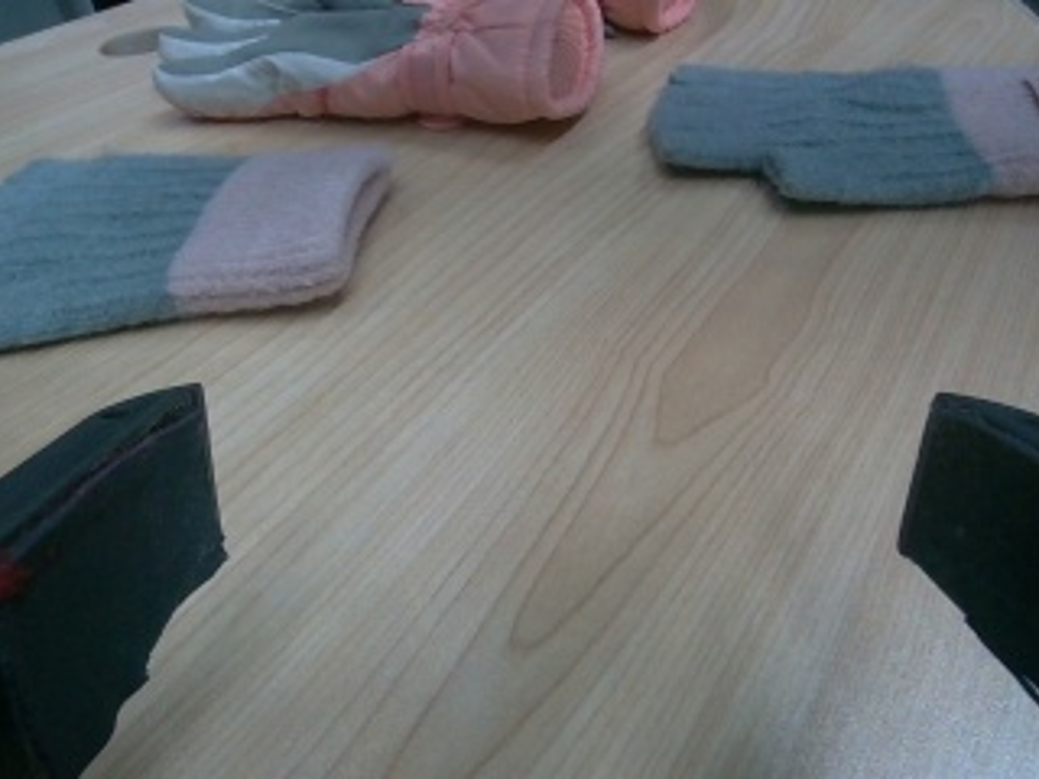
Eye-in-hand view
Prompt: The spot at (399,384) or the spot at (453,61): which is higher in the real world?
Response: the spot at (453,61)

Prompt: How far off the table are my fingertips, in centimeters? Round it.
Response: ~4 cm

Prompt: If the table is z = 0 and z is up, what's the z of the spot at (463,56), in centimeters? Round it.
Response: ~3 cm

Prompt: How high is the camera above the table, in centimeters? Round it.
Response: ~12 cm

